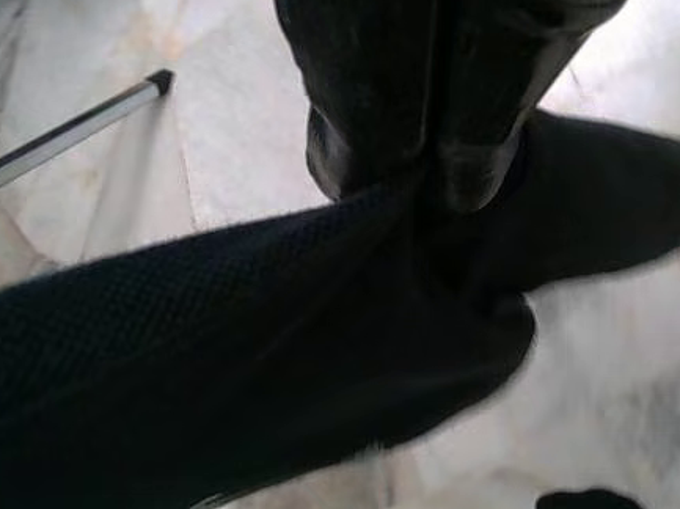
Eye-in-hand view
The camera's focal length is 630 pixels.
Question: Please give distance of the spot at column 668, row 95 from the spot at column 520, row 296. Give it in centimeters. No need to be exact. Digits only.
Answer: 53

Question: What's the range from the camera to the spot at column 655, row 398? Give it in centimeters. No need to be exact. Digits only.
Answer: 60

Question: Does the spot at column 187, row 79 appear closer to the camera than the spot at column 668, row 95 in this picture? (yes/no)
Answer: no

